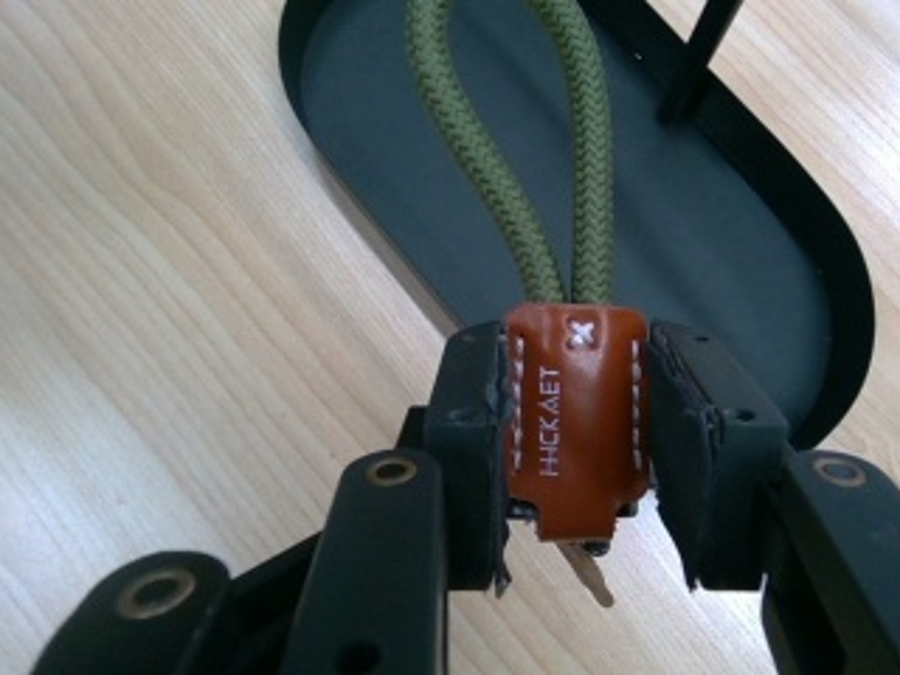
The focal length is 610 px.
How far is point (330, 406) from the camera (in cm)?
25.4
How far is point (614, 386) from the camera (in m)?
0.098
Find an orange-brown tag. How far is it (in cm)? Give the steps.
Location: (577, 457)
Edge pixels: (576, 305), (576, 538)
Apparent size = 538 - 305 = 233 px
Actual size ≈ 3.7 cm
Distance = focal length × actual size / apparent size = 610 × 3.7 / 233 = 9.7 cm
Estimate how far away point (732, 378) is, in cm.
8.5
